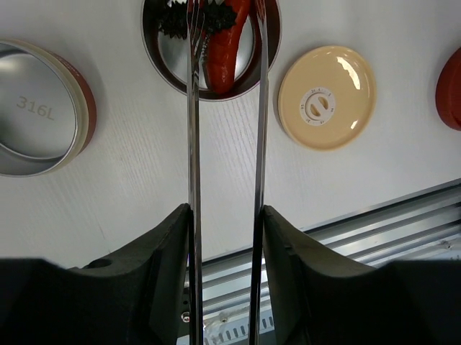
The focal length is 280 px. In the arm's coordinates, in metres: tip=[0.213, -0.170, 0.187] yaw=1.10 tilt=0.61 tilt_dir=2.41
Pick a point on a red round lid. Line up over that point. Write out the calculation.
Red round lid: at (449, 85)
Going straight down, the gripper lands at: (201, 148)
Gap right in the image ≈ 0.292 m
Gap up in the image ≈ 0.075 m
Image right, in the arm's axes = (cos(yaw), sin(yaw)) = (cos(1.10), sin(1.10)) = (0.454, 0.891)
Image up, in the arm's axes = (-sin(yaw), cos(yaw)) = (-0.891, 0.454)
Move = gap right * image right + gap up * image up = 0.292 * (0.454, 0.891) + 0.075 * (-0.891, 0.454) = (0.066, 0.294) m
New position = tip + move = (0.213, -0.170) + (0.066, 0.294) = (0.279, 0.124) m
Length of the move = sqrt(0.066^2 + 0.294^2) = 0.301 m
Already lined up (within 0.02 m)? 0.301 >= 0.02, so no
